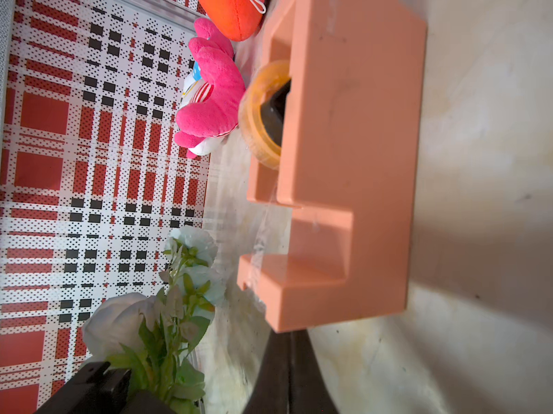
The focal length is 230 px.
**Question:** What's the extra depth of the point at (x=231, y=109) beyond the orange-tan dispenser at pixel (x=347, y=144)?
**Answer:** Around 24.4 centimeters

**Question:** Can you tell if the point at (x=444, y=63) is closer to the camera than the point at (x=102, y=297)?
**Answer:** Yes

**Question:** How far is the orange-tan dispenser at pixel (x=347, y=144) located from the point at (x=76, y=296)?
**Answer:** Around 74.5 centimeters

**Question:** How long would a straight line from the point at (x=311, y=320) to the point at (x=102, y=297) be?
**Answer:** Around 71.7 centimeters

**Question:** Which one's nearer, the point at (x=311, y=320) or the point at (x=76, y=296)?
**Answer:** The point at (x=311, y=320)

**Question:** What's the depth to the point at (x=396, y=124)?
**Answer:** Around 8.3 centimeters

